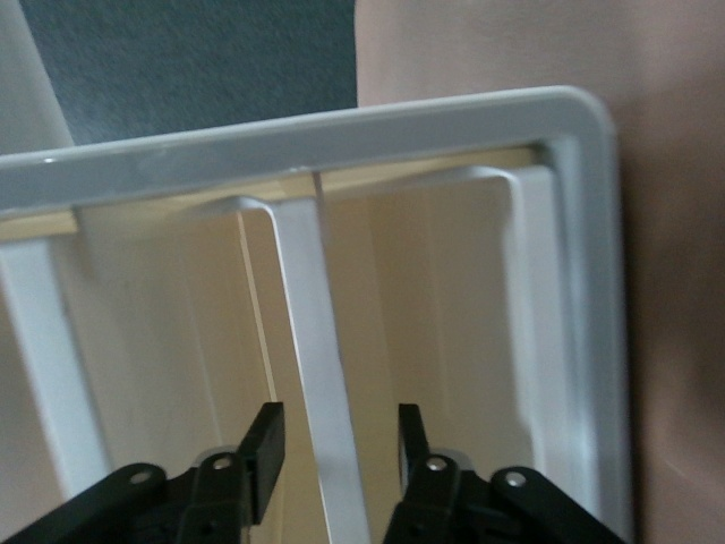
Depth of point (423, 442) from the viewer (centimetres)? roughly 13.1 cm
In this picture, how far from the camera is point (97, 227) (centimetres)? roughly 12.4 cm
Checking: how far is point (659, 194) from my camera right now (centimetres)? roughly 11.5 cm
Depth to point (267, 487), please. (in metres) roughly 0.140 m
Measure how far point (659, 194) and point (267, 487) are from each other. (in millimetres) roughly 144 mm
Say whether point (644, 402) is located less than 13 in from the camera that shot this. yep
